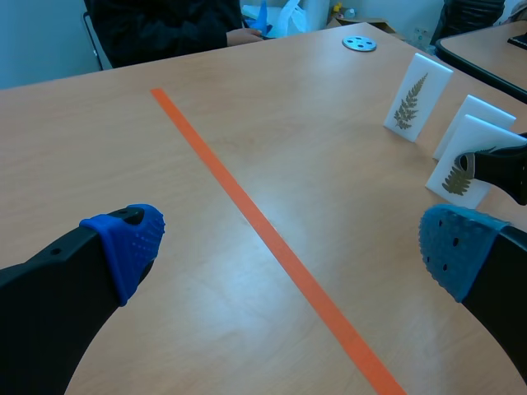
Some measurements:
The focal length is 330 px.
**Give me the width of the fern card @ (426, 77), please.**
Roughly 5.3 cm.

